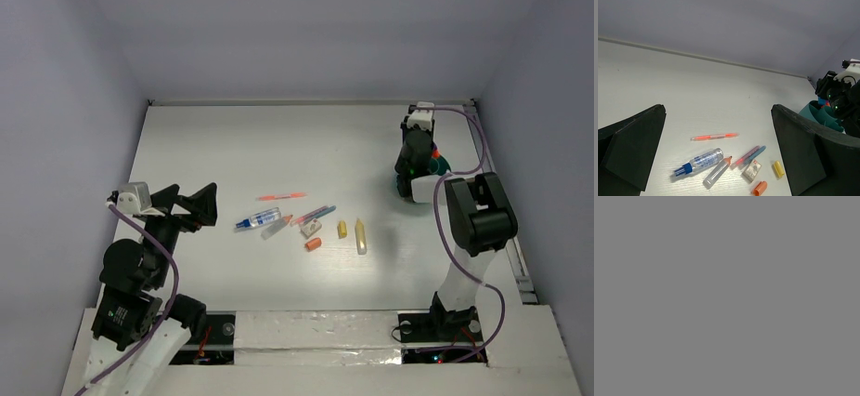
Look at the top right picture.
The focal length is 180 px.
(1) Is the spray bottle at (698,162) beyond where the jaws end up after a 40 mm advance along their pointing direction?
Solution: yes
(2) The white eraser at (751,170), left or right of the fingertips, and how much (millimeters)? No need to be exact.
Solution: 77 mm to the right
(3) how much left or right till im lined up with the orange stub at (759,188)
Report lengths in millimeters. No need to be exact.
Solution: 92 mm to the right
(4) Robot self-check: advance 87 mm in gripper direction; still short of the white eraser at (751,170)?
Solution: no
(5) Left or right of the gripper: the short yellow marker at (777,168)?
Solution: right
